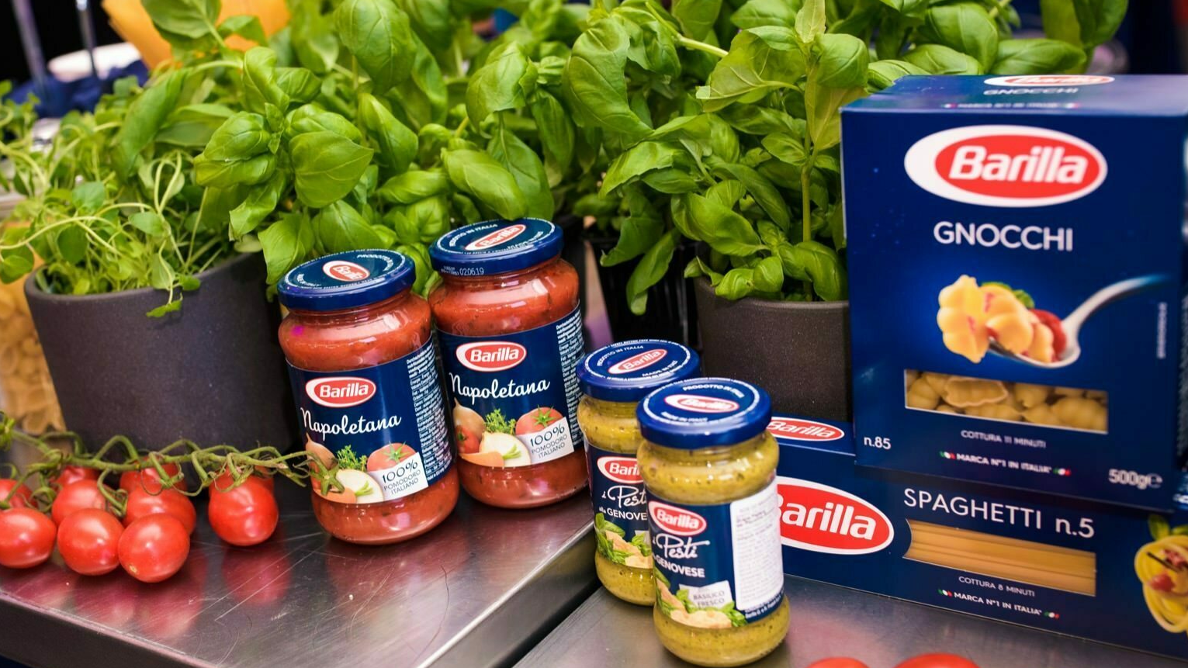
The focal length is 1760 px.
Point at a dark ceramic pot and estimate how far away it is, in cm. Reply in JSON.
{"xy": [171, 361], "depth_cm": 88.2}
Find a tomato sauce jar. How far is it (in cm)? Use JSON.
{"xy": [368, 393], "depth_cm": 79.2}
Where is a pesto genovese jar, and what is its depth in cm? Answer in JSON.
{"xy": [714, 520], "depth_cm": 70.8}
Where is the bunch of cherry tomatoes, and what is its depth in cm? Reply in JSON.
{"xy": [118, 520], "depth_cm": 86.3}
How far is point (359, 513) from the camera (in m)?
0.828
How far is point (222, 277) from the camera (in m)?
0.887
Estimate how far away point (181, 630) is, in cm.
80.5
